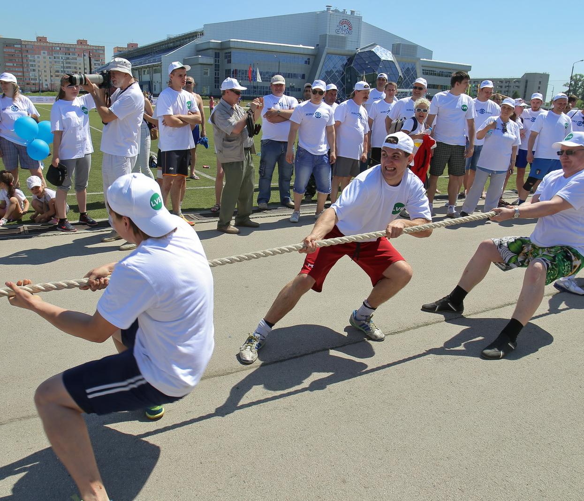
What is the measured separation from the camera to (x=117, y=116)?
603 centimetres

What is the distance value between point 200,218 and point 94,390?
5.56 metres

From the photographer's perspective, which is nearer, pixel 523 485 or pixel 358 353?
pixel 523 485

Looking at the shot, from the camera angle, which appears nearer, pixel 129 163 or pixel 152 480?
pixel 152 480

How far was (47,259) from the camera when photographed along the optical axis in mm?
5629

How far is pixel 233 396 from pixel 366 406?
897 millimetres

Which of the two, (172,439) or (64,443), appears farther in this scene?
(172,439)

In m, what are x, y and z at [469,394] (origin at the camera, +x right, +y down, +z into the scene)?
(1.25, 1.01, 3.42)

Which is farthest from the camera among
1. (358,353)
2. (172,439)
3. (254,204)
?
(254,204)

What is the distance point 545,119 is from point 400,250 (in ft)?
16.8

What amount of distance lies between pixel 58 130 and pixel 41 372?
161 inches

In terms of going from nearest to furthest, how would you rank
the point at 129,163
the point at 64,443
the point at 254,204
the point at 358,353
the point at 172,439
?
the point at 64,443, the point at 172,439, the point at 358,353, the point at 129,163, the point at 254,204

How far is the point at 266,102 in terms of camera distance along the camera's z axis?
28.9 ft

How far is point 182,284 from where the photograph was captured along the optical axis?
2.29 metres

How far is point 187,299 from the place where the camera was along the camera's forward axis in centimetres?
232

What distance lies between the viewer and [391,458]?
9.07 ft

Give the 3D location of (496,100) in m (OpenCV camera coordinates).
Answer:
(4.65, -3.40, 11.07)

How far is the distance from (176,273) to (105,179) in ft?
15.1

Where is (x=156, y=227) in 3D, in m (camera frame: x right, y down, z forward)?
(-0.64, -0.11, 2.28)

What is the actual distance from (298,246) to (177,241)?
1349 mm

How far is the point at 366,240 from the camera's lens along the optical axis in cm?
394

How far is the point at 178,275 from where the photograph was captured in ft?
7.46

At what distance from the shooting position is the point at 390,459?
2758mm
